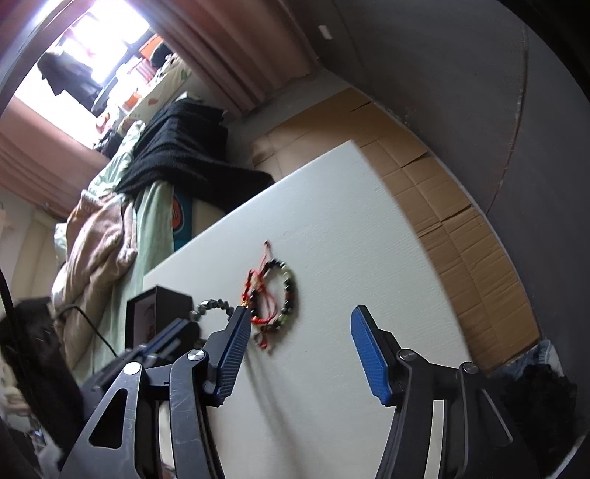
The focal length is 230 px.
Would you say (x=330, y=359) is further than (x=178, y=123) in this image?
No

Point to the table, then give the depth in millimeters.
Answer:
(332, 228), 216 millimeters

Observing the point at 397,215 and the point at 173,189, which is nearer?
the point at 397,215

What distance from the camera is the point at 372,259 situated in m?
0.186

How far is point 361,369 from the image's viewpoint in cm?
15.9

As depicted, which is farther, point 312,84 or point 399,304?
point 312,84

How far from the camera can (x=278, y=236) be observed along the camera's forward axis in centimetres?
24.5

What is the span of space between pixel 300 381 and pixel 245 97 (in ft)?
4.949

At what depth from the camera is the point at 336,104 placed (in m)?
0.956

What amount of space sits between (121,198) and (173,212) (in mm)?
195

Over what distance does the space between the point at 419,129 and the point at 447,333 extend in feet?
2.515

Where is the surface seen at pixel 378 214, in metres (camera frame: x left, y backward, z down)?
(-0.073, -0.196, -0.036)

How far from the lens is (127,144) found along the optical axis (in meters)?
0.887

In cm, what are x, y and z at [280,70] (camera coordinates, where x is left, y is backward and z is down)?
(11.6, -109.2, -116.2)

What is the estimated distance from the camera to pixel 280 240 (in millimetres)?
242

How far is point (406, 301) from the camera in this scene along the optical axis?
0.160 m

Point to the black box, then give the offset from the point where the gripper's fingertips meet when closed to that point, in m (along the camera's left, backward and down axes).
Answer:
(158, 306), offset (0.166, -0.098, 0.026)

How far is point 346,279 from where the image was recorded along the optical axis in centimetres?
19.3

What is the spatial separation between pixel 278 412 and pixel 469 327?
0.519m
